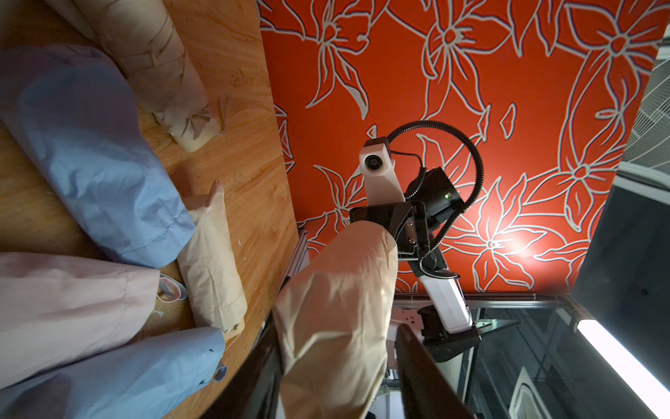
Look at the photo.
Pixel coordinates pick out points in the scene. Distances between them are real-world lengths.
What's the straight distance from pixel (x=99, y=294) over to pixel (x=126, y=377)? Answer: 2.4 inches
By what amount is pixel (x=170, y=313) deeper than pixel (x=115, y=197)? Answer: 3.6 inches
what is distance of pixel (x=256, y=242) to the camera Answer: 18.8 inches
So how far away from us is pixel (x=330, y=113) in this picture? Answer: 26.8 inches
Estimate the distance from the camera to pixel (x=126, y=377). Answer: 6.7 inches
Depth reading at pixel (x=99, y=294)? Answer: 6.5 inches
